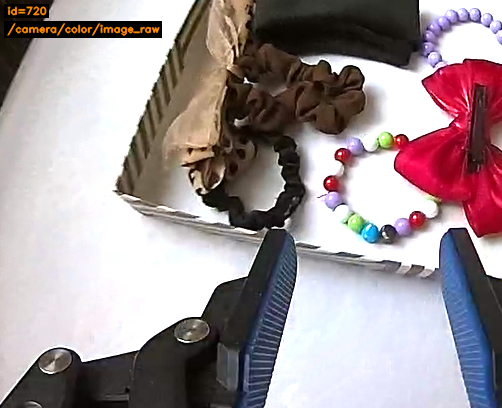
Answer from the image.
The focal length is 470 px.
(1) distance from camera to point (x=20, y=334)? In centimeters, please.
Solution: about 26.4 centimeters
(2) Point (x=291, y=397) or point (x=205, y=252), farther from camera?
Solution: point (x=205, y=252)
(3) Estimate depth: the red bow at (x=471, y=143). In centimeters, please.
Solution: about 23.3 centimeters
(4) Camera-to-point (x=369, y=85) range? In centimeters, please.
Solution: about 28.1 centimeters
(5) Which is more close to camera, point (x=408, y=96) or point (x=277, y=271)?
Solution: point (x=277, y=271)
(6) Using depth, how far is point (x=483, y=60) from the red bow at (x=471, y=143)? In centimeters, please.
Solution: about 6.5 centimeters
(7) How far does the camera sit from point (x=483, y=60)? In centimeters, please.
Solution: about 25.4 centimeters
